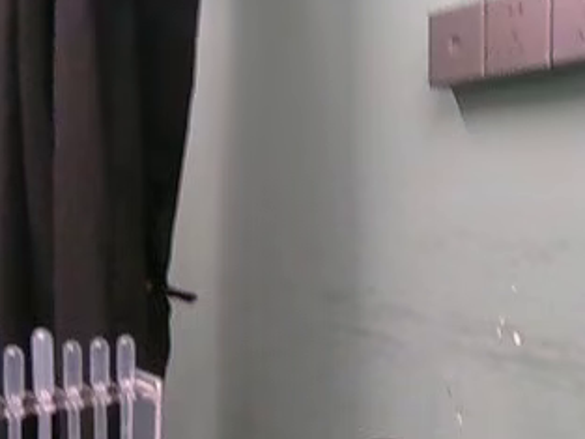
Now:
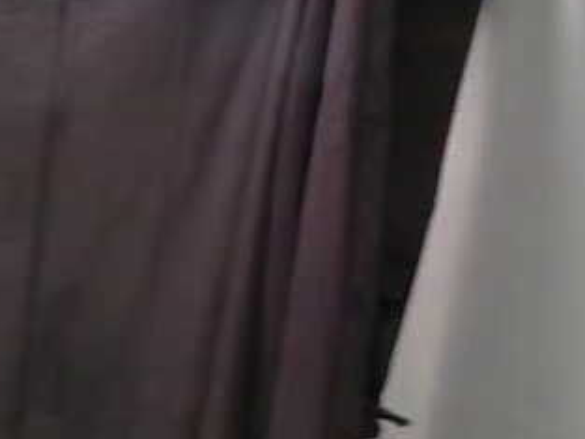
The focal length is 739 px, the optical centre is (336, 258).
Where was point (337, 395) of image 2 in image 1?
[117, 274]
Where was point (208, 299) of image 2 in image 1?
out of view
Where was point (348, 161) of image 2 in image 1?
[93, 38]
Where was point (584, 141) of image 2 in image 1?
[325, 5]
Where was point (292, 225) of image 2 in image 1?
[44, 111]
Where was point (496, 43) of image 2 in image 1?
out of view
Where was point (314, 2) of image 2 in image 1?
out of view
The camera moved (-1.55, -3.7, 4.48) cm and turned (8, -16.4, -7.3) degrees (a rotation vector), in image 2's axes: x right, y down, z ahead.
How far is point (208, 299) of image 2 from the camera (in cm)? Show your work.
In image 1: out of view, so can't triangulate
Depth by eye ≈ 116.4 cm
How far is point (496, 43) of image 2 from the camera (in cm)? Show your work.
In image 1: out of view, so can't triangulate
Depth by eye ≈ 132.5 cm
